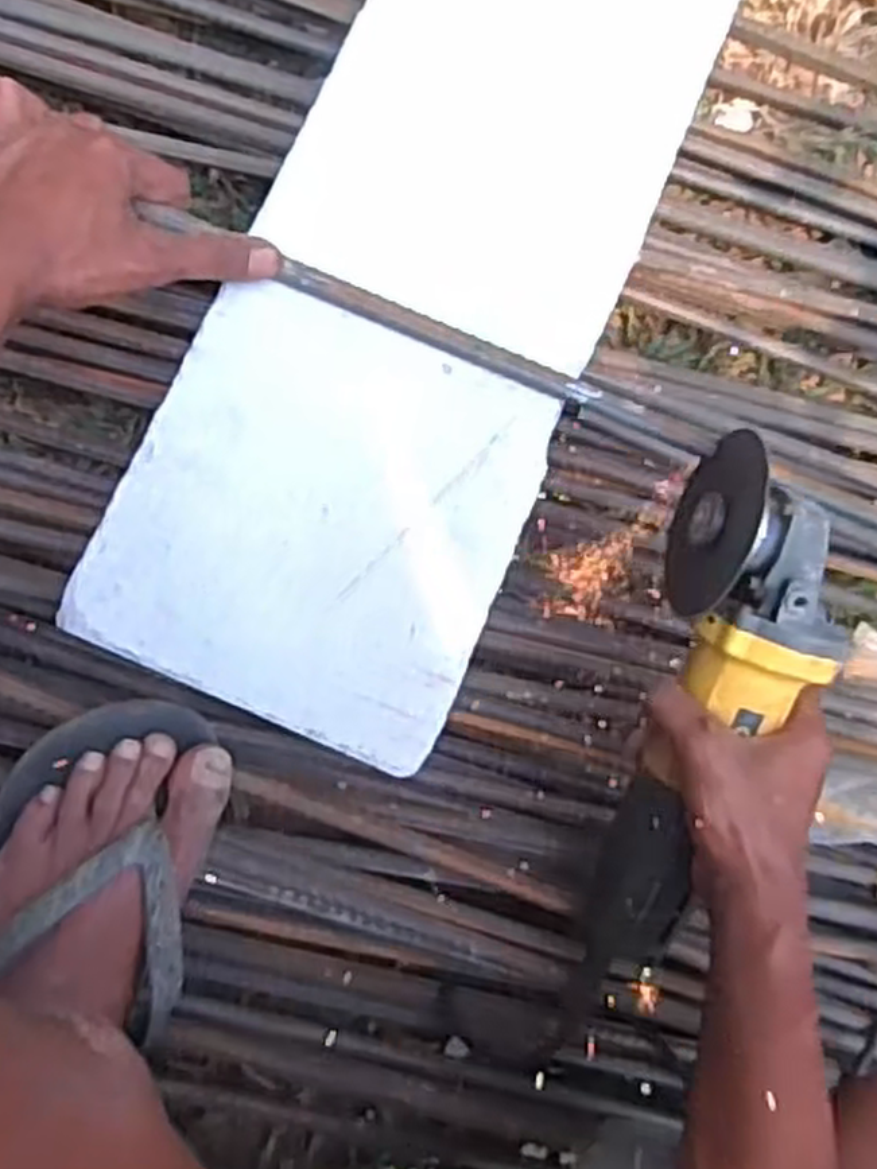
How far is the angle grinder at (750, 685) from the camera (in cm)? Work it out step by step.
Edges: (717, 442), (592, 1005)
True size ≈ 32.0 cm
Size in pixels = sqrt((717 - 592)^2 + (1005 - 442)^2) = 577 px
Focal length ≈ 1040 px
Distance = focal length * true size / size in pixels = 1040 * 32.0 / 577 = 57.7 cm
